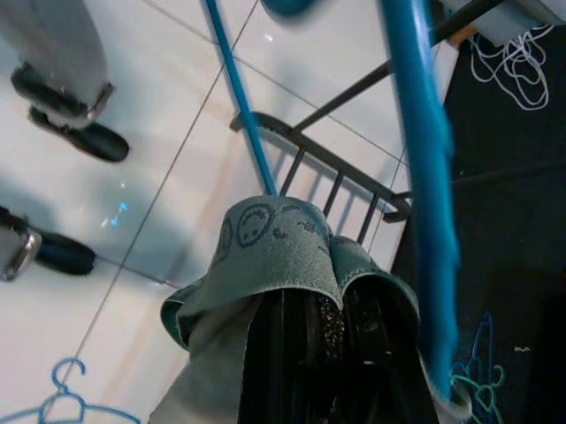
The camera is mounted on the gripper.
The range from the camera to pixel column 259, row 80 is 35.2 inches.
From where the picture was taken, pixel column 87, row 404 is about 28.8 inches away.
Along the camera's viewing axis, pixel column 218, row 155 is 33.5 inches out.
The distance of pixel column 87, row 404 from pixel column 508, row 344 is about 44.5 inches.
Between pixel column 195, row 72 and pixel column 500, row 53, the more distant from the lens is pixel column 500, row 53.
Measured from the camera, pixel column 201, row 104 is 33.2 inches away.
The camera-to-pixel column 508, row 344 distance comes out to 41.9 inches.
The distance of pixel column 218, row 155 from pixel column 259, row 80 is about 8.7 inches.
